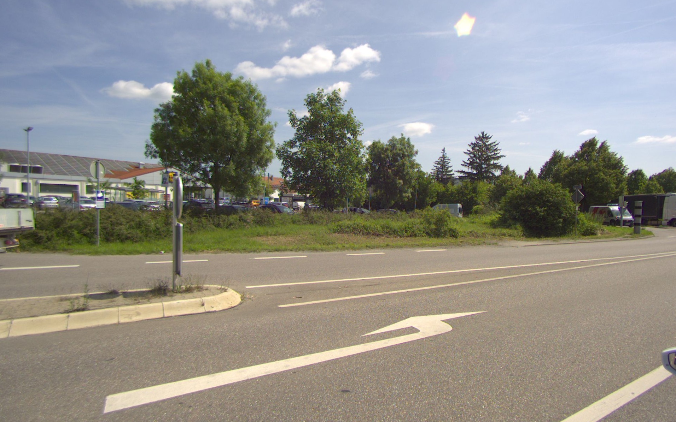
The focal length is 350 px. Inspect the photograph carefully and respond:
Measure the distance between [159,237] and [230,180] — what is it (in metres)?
5.66

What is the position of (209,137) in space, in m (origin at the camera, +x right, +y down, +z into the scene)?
(-5.78, -3.19, 15.75)

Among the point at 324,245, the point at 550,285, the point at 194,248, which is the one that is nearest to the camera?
the point at 550,285

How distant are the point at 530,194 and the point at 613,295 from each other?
26099mm

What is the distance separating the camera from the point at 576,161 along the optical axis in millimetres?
39494

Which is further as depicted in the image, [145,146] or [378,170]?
[378,170]

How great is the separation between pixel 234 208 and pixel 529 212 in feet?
77.3

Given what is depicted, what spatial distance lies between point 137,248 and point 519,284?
11110mm

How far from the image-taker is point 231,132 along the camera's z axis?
1681cm

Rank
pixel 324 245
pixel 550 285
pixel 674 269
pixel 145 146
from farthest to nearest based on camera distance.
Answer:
1. pixel 145 146
2. pixel 324 245
3. pixel 674 269
4. pixel 550 285

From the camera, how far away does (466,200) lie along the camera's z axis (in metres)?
53.8

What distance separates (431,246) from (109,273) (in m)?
10.8

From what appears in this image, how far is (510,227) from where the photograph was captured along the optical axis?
87.1ft

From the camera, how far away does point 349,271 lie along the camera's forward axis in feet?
26.8

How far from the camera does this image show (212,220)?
16238 mm

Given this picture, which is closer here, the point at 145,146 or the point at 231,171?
the point at 231,171

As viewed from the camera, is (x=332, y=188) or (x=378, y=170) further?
(x=378, y=170)

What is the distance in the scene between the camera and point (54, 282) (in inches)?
259

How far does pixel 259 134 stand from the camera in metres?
17.1

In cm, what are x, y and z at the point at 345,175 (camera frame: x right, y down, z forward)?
(55, -242, 2462)

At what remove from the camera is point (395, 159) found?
32.9 metres

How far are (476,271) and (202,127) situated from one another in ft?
47.7

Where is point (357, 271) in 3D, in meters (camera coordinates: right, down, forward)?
(0.48, 1.41, 8.46)
